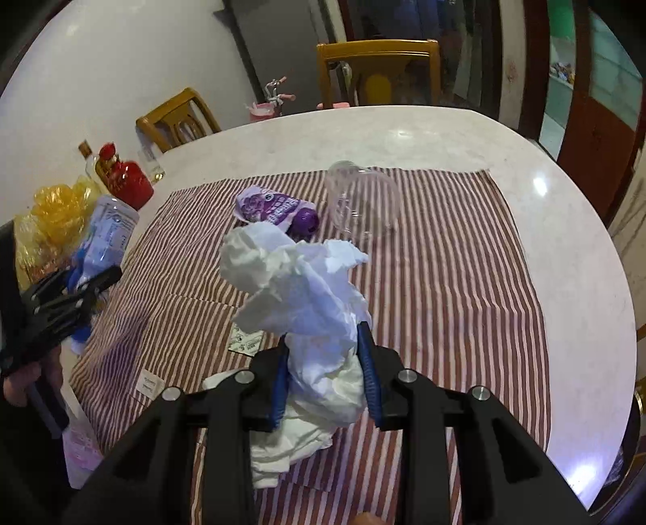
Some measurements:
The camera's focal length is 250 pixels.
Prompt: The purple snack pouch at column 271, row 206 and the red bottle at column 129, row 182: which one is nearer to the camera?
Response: The purple snack pouch is in front.

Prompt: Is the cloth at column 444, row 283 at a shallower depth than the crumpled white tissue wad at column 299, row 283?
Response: No.

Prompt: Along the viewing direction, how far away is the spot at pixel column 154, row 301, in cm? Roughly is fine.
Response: I'd estimate 27 cm.

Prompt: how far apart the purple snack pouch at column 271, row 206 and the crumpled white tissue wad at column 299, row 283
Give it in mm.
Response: About 228 mm, straight-line.

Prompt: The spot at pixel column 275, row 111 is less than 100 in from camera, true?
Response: Yes.

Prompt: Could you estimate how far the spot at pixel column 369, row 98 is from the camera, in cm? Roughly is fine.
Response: Roughly 67 cm from the viewpoint.

